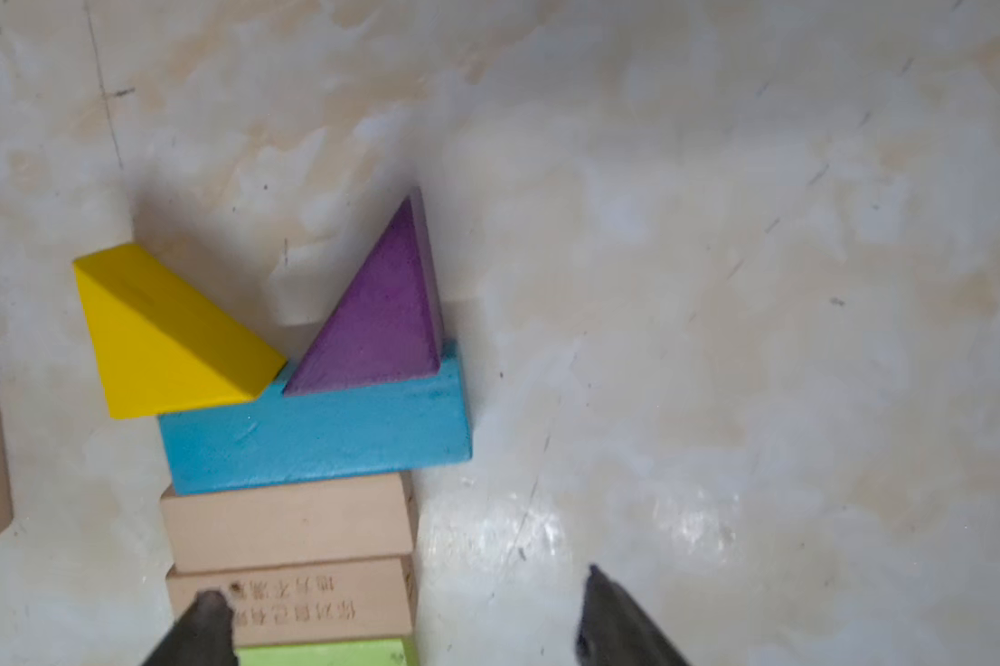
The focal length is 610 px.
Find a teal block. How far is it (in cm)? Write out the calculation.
Location: (401, 424)
Edges: (164, 443), (464, 401)
Span in the image = √((464 − 164)² + (443 − 401)²) = 303 px
Physical span ≈ 8.9 cm
Distance = focal length × physical span / span in the image = 610 × 8.9 / 303 = 17.9 cm
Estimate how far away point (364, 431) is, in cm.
17.0
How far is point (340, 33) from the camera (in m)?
0.167
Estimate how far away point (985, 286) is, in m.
0.159
